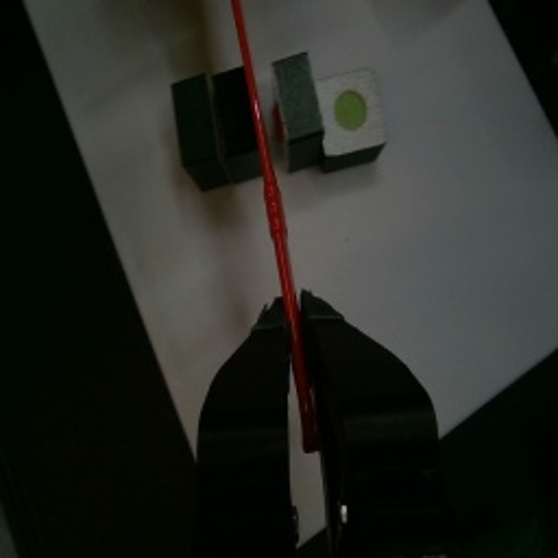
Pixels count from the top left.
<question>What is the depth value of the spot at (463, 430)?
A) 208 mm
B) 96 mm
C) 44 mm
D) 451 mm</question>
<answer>A)</answer>
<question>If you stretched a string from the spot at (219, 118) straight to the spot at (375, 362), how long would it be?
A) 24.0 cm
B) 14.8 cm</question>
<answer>B)</answer>
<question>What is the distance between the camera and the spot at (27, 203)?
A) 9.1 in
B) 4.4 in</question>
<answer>A)</answer>
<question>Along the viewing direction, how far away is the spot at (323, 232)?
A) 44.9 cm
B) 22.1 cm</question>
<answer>B)</answer>
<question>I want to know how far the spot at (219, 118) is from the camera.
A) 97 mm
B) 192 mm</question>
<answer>B)</answer>
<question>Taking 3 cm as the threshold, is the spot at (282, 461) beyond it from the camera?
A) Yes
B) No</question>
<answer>A)</answer>
